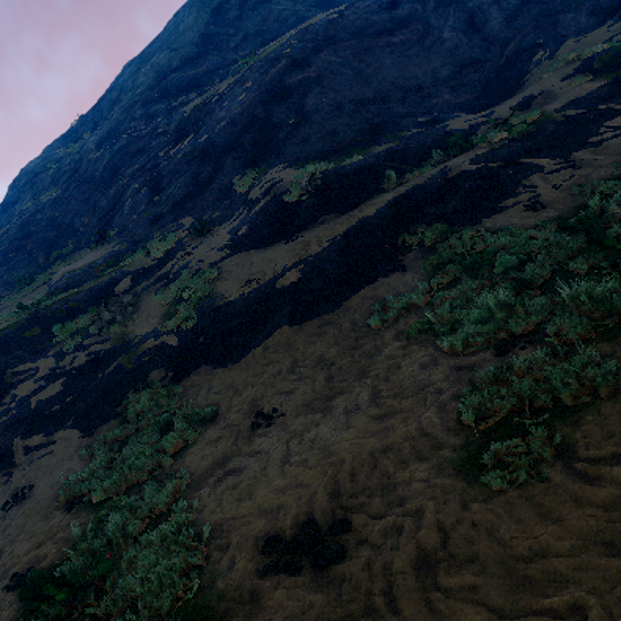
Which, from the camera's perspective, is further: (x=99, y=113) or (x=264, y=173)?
(x=99, y=113)

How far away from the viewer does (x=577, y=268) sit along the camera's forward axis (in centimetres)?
695

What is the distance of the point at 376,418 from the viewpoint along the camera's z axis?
596 cm

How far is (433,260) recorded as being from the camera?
10.2 metres

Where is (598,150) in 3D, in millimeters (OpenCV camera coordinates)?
(6396, -3626, 11639)

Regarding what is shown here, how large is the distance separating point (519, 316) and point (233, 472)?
4.07m

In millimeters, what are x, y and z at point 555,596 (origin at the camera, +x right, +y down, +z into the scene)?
(1329, 1559, 2947)

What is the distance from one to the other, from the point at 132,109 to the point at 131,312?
23.1 meters

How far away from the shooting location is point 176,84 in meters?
31.2

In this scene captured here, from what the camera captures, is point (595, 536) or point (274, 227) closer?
point (595, 536)

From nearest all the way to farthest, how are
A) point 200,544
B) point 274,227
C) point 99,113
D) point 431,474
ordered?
point 431,474
point 200,544
point 274,227
point 99,113

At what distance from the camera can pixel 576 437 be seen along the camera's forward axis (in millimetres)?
4033

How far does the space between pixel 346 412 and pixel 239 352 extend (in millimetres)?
4612

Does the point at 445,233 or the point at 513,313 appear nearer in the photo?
the point at 513,313

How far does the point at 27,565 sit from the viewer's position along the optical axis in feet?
22.4

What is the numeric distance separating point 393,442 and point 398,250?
668 cm

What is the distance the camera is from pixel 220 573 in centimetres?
454

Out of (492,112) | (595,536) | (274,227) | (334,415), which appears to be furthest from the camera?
(492,112)

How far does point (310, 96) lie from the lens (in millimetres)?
19303

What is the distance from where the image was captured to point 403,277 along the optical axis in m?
10.4

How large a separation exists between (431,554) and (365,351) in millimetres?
4747

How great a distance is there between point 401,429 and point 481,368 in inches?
48.9

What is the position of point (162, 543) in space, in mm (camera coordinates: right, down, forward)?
(-1633, 2530, 5513)
